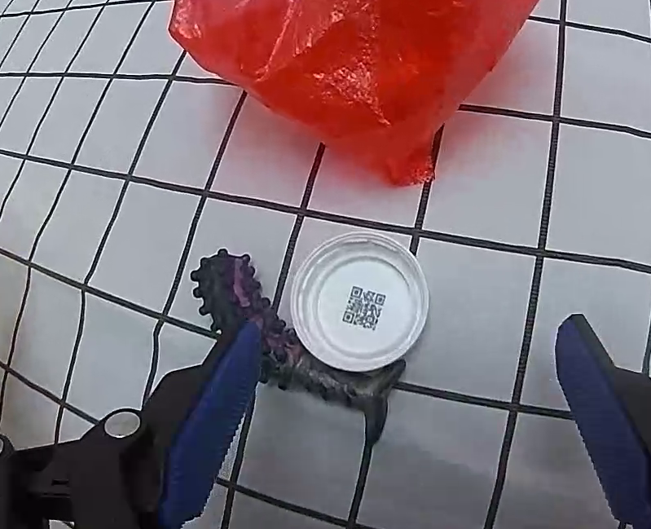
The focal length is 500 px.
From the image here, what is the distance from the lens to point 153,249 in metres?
0.178

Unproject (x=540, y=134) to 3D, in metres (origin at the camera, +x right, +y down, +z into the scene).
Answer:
(0.070, -0.043, 0.150)

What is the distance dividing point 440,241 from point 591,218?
4.8 centimetres

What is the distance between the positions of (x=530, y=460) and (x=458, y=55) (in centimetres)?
11.4

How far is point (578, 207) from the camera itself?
0.462 ft

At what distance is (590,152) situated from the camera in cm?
14.4

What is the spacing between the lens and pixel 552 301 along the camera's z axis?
0.448 ft

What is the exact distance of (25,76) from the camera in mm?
235

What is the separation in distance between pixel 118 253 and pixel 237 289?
0.196ft

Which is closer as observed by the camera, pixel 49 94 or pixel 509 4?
pixel 509 4

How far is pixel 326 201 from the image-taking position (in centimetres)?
16.5

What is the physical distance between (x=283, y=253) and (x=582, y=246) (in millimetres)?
95

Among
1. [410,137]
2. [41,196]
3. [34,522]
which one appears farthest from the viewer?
[41,196]

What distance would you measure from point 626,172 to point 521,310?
5.8 centimetres

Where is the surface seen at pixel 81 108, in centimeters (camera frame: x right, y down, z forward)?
(-12.0, -7.0, 21.2)

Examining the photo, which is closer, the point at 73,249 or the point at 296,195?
the point at 296,195

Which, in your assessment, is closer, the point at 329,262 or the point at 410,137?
the point at 410,137

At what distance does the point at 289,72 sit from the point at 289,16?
1.5 centimetres

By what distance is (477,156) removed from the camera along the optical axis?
0.507 feet

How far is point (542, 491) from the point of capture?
0.124 meters

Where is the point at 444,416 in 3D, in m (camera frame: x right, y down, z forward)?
(0.033, 0.044, 0.137)

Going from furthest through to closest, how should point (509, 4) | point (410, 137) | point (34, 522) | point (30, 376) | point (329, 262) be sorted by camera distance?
point (30, 376), point (329, 262), point (410, 137), point (509, 4), point (34, 522)

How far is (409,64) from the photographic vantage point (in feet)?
0.400
